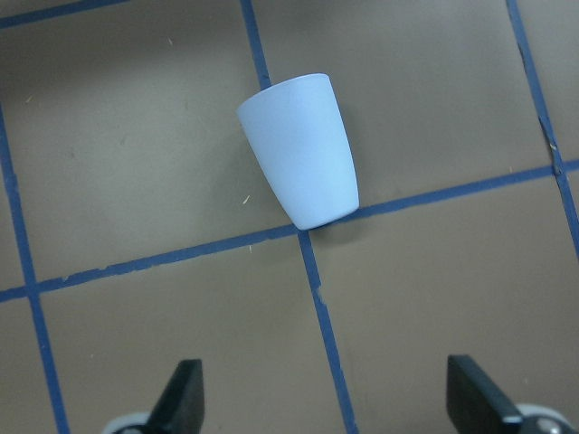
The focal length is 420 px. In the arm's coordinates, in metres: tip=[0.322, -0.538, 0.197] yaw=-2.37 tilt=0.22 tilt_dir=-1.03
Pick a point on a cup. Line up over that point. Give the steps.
Cup: pixel (292, 124)
Going straight down, the gripper lands at: (296, 312)
Gap right in the image ≈ -0.003 m
Gap up in the image ≈ 0.141 m
Image right, in the arm's axes = (cos(yaw), sin(yaw)) = (cos(-2.37), sin(-2.37)) = (-0.717, -0.697)
Image up, in the arm's axes = (-sin(yaw), cos(yaw)) = (0.697, -0.717)
Move = gap right × image right + gap up × image up = -0.003 × (-0.717, -0.697) + 0.141 × (0.697, -0.717) = (0.100, -0.099) m
Goal = tip + move = (0.322, -0.538) + (0.100, -0.099) = (0.422, -0.637) m
Distance to move = √(0.100² + (-0.099)²) = 0.141 m
Lined up to begin with (within 0.02 m)? 0.141 ≥ 0.02, so no
